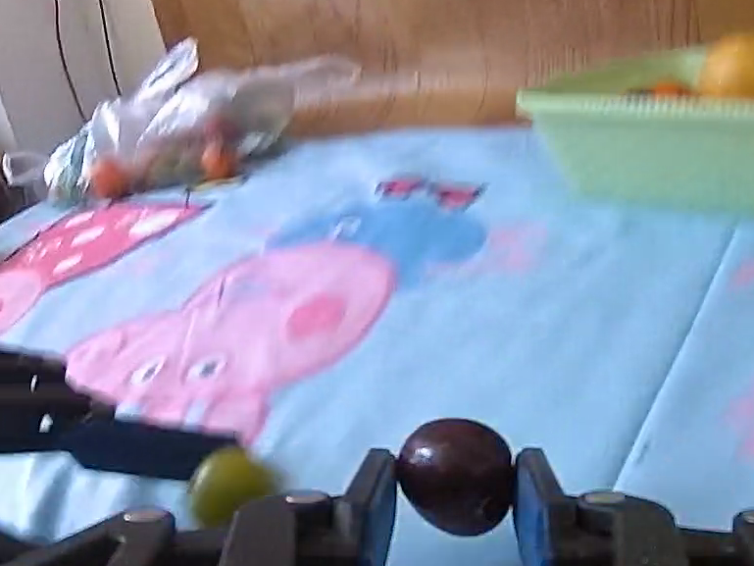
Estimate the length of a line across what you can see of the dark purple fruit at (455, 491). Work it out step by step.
Physical size ≈ 2.2 cm
Edges: (455, 418), (455, 535)
Size in pixels = 535 - 418 = 117 px
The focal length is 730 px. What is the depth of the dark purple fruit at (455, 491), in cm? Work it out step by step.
Distance from the camera = focal length * physical size / size in pixels = 730 * 2.2 / 117 = 13.7 cm
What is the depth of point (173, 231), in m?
0.453
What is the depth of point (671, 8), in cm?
46.1
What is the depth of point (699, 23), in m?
0.456
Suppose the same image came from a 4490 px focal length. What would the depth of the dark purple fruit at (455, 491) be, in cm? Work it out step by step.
Distance from the camera = focal length * physical size / size in pixels = 4490 * 2.2 / 117 = 84.4 cm
